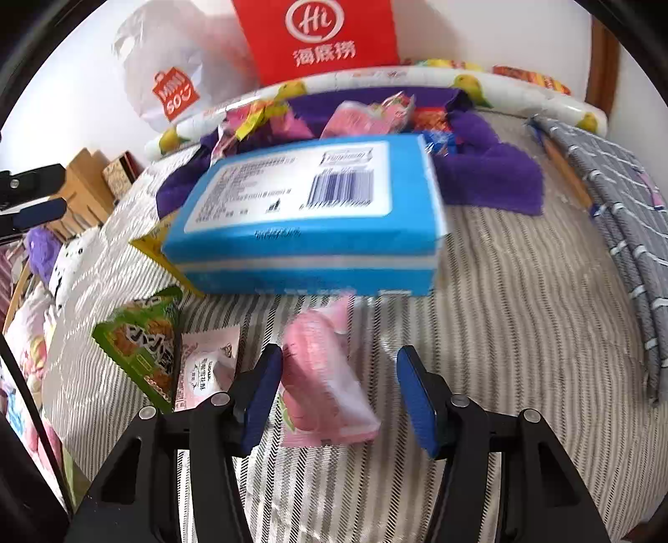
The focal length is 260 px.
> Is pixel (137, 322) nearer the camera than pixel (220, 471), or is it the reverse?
pixel (220, 471)
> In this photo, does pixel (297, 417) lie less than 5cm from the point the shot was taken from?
no
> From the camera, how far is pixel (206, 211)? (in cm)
around 13cm
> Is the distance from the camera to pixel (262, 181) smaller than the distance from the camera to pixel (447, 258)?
yes
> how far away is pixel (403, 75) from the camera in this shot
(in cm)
around 25cm
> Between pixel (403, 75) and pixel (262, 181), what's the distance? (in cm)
around 28cm
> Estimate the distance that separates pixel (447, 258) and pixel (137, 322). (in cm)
around 20cm
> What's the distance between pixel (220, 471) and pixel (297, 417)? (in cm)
around 5cm
